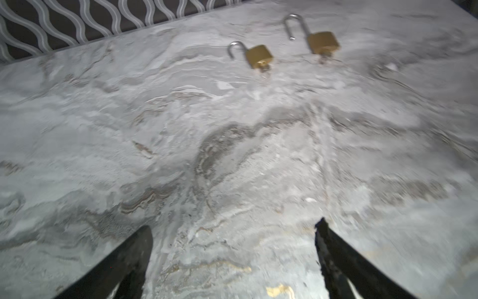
Compute the depth of the brass padlock at pixel (322, 41) in camera coordinates. Give it in m. A rough figure will do. Return JSON. Answer: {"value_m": 0.36}
To center the brass padlock at pixel (322, 41) on the gripper's axis, what sideways and vertical motion is required? Give it in m. A rough figure will do. Return JSON. Use signs: + is right and up. Answer: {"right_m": 0.20, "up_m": 0.10}
